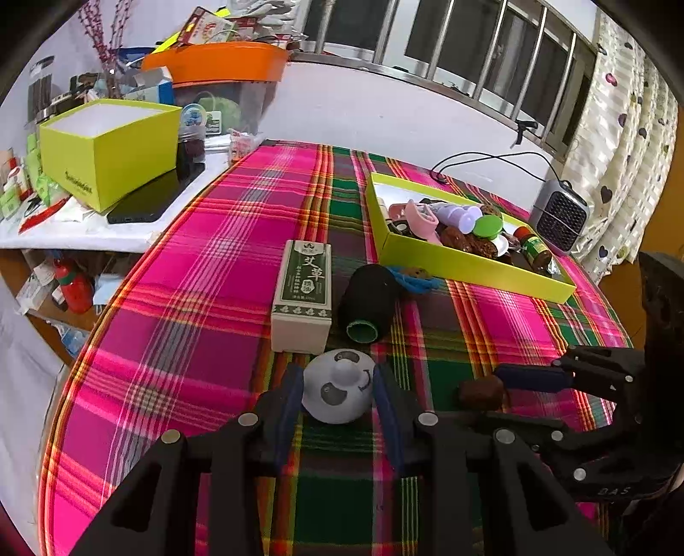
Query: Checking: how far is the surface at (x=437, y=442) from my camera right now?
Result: Approx. 66 millimeters.
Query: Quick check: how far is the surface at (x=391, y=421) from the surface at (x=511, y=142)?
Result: Approx. 831 millimeters.
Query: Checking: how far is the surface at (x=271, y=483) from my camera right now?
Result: Approx. 99 millimeters.
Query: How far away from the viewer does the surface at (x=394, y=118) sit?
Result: Approx. 531 millimeters.
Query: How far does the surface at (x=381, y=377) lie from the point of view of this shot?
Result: Approx. 106 millimeters.
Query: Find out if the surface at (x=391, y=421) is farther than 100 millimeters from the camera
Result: No.
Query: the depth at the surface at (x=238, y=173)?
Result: Approx. 314 millimeters.
